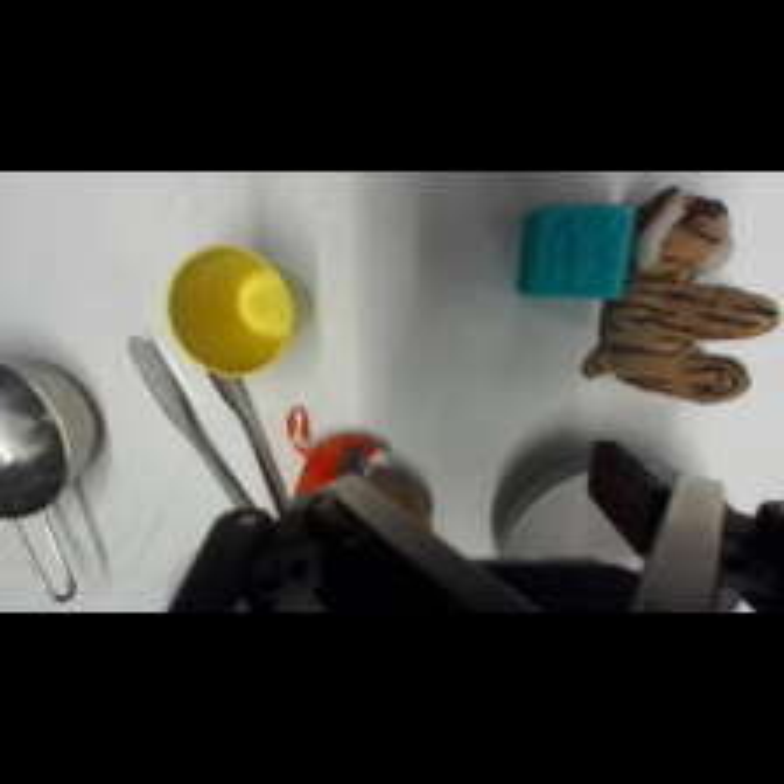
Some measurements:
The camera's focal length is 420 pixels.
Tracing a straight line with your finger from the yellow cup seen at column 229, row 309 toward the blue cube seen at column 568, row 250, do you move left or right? right
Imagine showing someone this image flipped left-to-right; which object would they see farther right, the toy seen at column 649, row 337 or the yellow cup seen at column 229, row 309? the yellow cup
